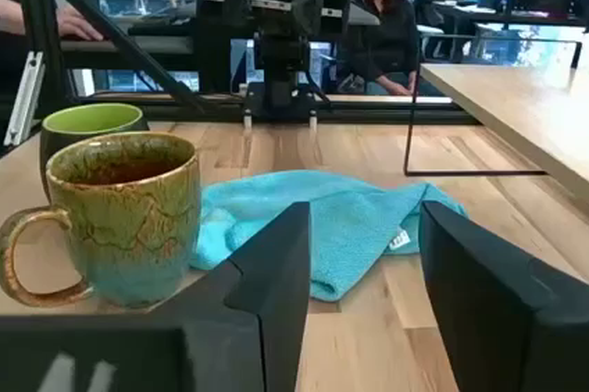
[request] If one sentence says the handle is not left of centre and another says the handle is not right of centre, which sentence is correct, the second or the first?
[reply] the second
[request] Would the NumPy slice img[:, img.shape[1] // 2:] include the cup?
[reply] no
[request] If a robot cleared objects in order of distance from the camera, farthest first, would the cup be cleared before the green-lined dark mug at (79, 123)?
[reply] no
